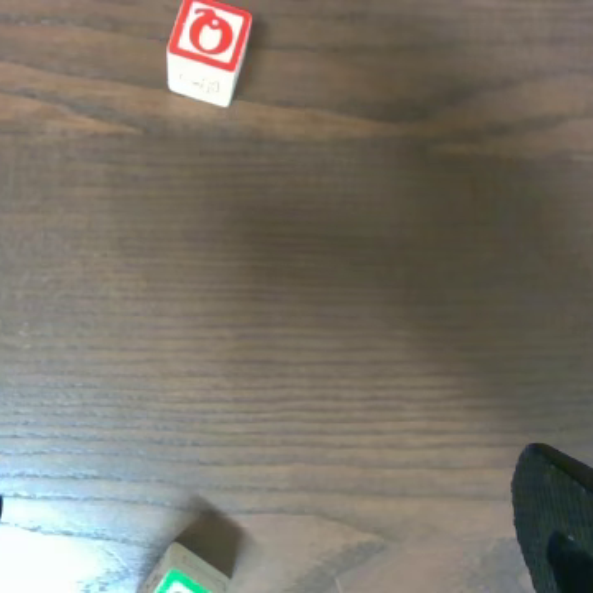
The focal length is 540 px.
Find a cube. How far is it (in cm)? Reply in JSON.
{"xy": [210, 33], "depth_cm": 22.1}
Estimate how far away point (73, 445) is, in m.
0.220
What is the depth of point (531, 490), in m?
0.088
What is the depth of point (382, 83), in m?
0.261
